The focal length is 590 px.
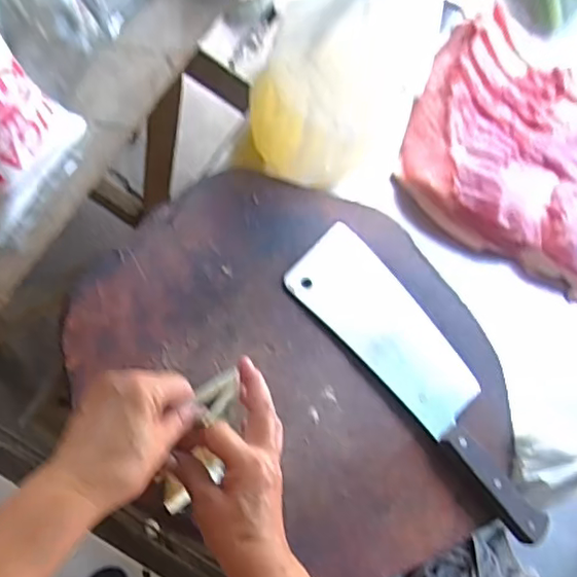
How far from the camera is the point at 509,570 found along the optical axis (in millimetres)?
671

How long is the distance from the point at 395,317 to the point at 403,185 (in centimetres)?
23.0

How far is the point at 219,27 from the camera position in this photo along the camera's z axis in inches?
52.88

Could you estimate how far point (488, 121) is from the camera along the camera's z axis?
81.5cm

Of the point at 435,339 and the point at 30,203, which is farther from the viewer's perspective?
the point at 435,339

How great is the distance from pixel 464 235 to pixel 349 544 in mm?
430

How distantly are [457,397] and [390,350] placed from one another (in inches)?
3.25

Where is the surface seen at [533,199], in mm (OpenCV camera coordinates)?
(286, -91, 808)

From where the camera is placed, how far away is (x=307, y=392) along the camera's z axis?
57.6cm

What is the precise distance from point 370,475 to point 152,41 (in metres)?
0.46

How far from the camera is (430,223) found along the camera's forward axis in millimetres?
812

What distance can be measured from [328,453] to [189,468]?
184 millimetres

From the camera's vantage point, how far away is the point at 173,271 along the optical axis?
569mm

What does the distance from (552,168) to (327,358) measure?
1.373 feet

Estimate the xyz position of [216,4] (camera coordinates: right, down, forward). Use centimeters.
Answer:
(-7.8, -26.2, 64.6)

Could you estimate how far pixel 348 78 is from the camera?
588 millimetres

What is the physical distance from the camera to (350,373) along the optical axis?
0.59 meters

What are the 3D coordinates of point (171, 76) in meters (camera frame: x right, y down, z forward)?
(-0.115, -0.186, 0.595)

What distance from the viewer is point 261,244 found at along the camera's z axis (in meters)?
0.61
